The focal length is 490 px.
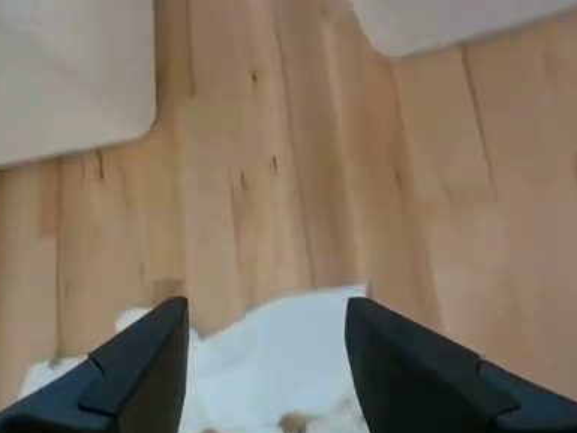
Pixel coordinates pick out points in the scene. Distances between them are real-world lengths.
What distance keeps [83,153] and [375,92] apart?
26.4 centimetres

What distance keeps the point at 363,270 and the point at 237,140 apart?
0.466 ft

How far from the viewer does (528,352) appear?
28.9cm

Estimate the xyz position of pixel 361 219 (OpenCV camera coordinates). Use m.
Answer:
(0.048, 0.002, 0.338)

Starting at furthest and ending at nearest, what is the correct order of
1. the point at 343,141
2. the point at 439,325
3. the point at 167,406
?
the point at 343,141 → the point at 439,325 → the point at 167,406

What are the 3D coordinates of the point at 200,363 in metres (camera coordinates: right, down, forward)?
(-0.063, 0.104, 0.335)

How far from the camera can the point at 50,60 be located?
0.265 meters

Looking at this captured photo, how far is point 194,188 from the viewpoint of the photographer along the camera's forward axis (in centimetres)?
38.6

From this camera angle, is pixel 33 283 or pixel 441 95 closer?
pixel 441 95

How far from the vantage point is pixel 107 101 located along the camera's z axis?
0.334m

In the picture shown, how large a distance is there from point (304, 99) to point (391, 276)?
0.147 metres

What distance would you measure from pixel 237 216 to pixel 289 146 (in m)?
0.065

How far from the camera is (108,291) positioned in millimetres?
388

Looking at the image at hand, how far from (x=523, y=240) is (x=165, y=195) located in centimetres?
25.7

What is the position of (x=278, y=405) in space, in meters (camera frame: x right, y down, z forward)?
(-0.007, 0.120, 0.306)

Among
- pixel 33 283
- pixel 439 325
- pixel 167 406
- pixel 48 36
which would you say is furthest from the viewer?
pixel 33 283

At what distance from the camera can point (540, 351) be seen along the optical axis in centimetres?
28.7

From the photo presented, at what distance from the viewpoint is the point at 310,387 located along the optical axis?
0.988 ft

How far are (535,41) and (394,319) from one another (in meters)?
0.302

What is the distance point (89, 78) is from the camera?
0.994 ft

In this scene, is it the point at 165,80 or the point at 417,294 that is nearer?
the point at 417,294

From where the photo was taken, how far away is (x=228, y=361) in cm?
32.8

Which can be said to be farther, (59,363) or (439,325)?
(59,363)
